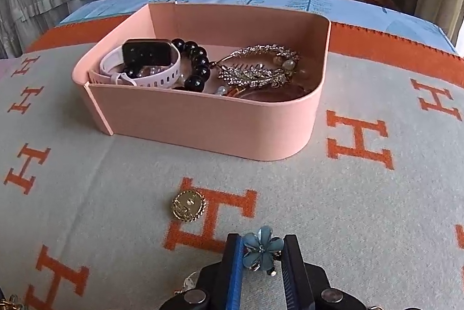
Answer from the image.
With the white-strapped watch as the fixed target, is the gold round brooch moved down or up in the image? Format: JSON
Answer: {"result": "up"}
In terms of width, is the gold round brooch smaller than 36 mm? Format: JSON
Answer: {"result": true}
